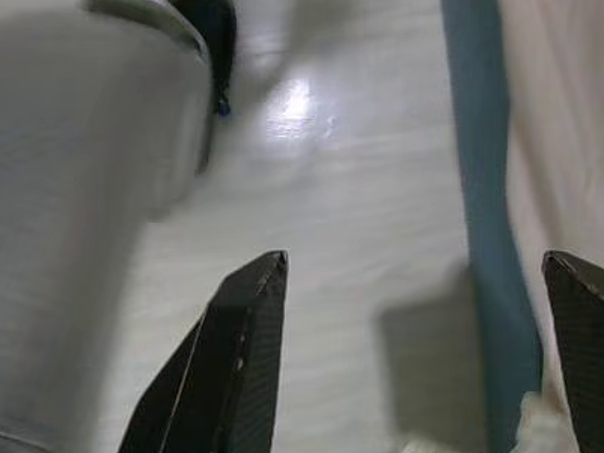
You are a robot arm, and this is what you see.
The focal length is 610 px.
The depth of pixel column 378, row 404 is 0.744 m.
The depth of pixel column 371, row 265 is 0.673 m.
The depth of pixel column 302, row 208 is 0.649 m.
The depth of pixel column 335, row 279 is 0.678 m.
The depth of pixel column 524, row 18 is 0.402 m.
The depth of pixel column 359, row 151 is 0.630 m.
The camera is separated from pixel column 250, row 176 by 0.637 m.
